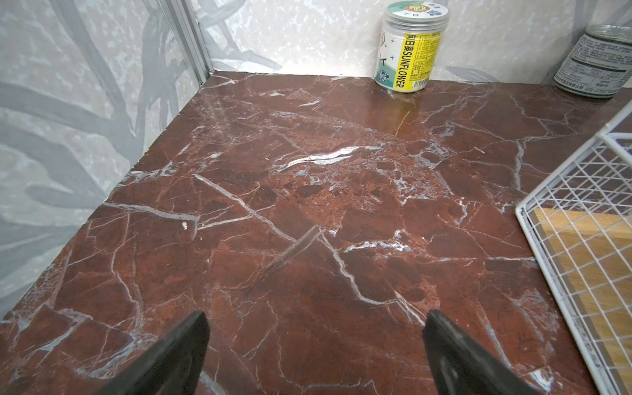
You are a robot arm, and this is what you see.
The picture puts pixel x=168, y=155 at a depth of 10.4 inches.
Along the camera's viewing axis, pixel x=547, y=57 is 13.4 inches out.
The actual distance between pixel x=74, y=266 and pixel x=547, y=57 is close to 25.0 inches.
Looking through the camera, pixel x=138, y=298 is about 6.6 inches away.
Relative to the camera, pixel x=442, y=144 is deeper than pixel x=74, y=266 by 3.1 inches.
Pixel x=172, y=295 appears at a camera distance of 6.7 inches.
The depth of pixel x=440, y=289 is 6.6 inches.
